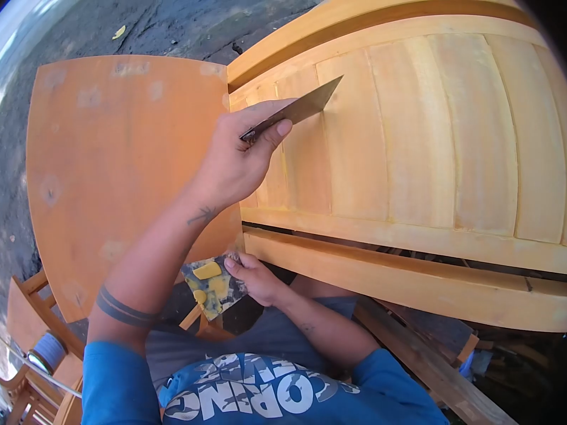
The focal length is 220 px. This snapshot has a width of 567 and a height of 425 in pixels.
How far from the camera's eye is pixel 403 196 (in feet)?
0.670

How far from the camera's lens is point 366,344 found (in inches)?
12.19

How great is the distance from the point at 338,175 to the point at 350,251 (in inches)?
4.15

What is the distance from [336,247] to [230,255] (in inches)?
6.70

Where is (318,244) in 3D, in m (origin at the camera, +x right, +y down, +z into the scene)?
(0.054, 0.049, 0.326)

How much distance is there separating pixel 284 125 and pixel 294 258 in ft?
0.698

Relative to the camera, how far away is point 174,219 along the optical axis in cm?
18.4

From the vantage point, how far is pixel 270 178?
0.345 meters

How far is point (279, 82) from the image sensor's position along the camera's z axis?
0.287 metres

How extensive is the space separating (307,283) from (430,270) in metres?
0.266

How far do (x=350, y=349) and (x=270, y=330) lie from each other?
0.550ft

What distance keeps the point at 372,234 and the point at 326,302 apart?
188 millimetres

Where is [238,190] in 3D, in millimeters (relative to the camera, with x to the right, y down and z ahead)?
(-40, -20, 189)

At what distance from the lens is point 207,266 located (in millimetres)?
327

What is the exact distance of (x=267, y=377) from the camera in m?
0.248

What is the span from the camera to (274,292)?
0.324m

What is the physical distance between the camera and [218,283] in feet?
1.111

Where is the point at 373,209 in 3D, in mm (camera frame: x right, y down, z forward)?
(101, -4, 232)
